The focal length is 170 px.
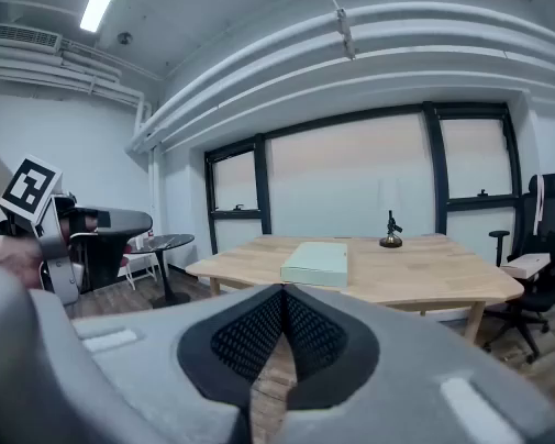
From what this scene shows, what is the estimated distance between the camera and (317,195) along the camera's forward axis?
1507 millimetres

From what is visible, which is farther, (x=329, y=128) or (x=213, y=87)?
(x=329, y=128)

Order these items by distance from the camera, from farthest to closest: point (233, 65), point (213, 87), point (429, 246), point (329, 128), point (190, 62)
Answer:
point (190, 62) → point (329, 128) → point (213, 87) → point (233, 65) → point (429, 246)

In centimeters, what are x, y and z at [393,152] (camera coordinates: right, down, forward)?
(96.4, -56.4, 111.6)

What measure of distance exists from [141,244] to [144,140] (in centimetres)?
144.3

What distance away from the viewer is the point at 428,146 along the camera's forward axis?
96.8 cm

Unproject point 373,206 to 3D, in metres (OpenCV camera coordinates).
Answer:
(0.812, -0.124, 1.280)

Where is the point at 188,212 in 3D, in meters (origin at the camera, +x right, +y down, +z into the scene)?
(-1.138, -0.103, 2.003)

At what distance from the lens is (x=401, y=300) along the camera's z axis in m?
0.38

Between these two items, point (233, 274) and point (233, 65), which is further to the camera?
point (233, 65)

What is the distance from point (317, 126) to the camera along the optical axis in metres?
1.36

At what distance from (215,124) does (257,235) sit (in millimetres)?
1328

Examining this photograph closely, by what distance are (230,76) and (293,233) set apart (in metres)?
1.52

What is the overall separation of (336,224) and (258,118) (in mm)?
1211

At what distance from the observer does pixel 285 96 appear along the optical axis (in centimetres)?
119.4

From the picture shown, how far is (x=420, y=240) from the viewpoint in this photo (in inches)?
30.90

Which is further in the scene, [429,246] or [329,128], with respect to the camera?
[329,128]

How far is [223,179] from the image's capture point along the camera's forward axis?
6.719 feet

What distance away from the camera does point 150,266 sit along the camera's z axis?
2.40 m

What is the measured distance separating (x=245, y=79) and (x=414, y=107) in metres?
1.38

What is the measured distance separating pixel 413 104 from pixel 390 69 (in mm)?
377

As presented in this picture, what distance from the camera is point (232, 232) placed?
2081mm

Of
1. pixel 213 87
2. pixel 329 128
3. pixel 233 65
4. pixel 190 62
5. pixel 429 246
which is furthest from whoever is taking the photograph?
pixel 190 62
